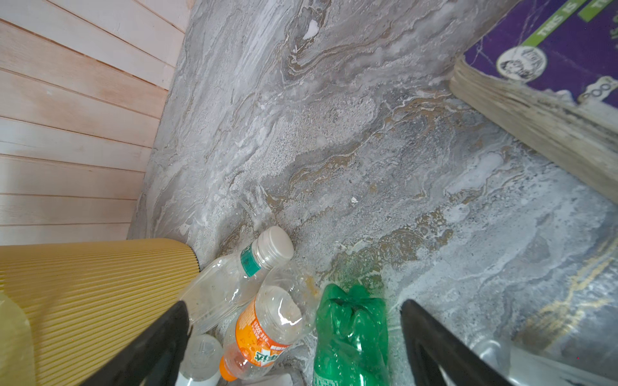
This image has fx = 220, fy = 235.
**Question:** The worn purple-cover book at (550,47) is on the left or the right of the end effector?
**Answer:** Right.

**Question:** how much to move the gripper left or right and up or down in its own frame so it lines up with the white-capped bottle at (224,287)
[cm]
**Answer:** Left by 8 centimeters, down by 11 centimeters.

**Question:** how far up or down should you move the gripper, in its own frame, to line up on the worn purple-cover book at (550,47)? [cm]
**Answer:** Up by 10 centimeters.

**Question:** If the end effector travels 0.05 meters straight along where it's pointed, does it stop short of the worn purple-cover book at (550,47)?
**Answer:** Yes.

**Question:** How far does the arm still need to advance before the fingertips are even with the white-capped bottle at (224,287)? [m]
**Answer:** 0.11 meters.

